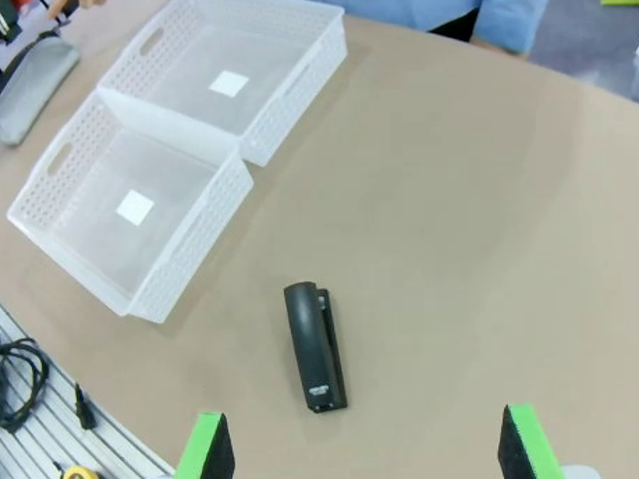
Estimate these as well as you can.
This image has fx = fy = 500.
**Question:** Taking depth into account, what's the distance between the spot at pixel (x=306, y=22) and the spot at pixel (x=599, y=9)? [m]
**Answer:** Estimated: 1.705 m.

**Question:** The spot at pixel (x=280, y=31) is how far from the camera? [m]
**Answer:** Estimated at 0.660 m.

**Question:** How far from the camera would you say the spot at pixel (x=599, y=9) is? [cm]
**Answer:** It's 169.1 cm away.

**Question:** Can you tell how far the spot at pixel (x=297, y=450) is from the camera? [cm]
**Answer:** About 44.2 cm from the camera.

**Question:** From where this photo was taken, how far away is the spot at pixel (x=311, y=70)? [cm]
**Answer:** Its depth is about 57.0 cm.

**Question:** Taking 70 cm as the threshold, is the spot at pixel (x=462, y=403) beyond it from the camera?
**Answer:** Nope

